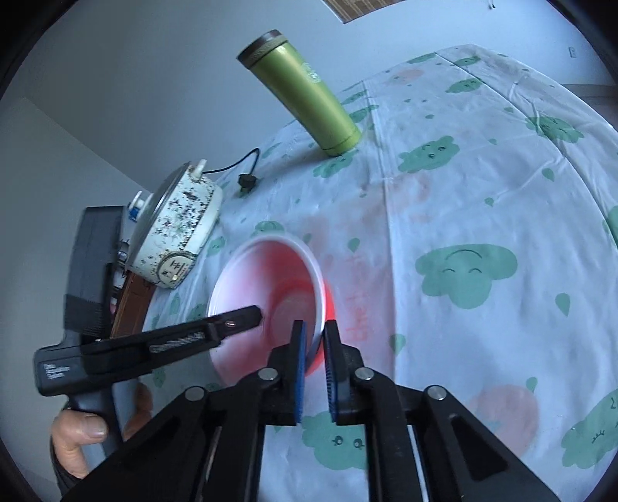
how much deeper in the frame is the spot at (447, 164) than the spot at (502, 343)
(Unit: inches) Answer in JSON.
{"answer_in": 3.0}
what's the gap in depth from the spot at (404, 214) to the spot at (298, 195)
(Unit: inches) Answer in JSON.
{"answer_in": 4.6}
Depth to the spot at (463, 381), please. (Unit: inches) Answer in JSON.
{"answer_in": 3.9}
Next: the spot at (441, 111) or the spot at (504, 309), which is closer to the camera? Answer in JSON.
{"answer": "spot at (504, 309)"}
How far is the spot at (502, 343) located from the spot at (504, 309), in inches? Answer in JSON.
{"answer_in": 0.8}
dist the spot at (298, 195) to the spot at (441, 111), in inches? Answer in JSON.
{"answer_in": 8.4}
